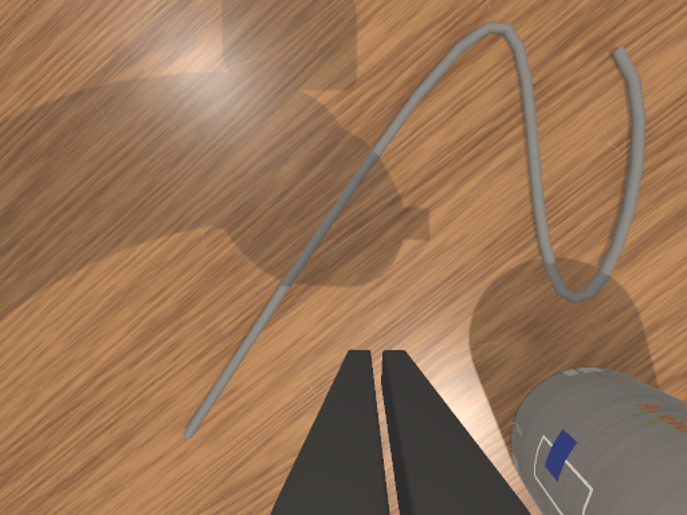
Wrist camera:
how far sideways is pixel (x=482, y=185) from the tool tip
Use a full sentence. Seen from the wrist camera, pixel (x=482, y=185) is offset from the fingertips by 5.9 cm to the right.
Which direction, left or right, aligns the end effector with pixel (x=471, y=136)? Use a full sentence. From the hand's current position, pixel (x=471, y=136) is to the right.
Would a move to the left bring the gripper in line with pixel (x=136, y=338)? Yes or no? yes
Teleop question: on the wrist feed, do I drive up or down to aim at pixel (x=482, y=185)? Use a full sentence. As shown by the wrist cam, the gripper reaches pixel (x=482, y=185) in aim by moving up.
How far should I advance the hand so its fingertips are level with pixel (x=482, y=185)? Use a full sentence. Along the gripper's pointing direction, pixel (x=482, y=185) lies ahead of the fingertips by 9.0 cm.
